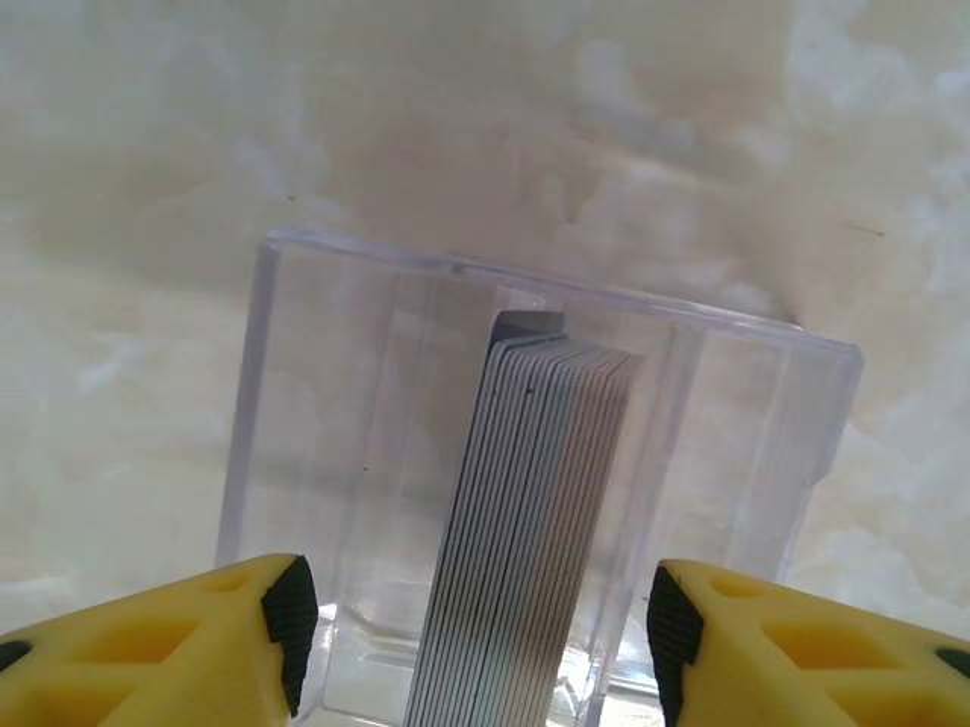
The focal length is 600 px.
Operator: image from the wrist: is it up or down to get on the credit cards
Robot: up
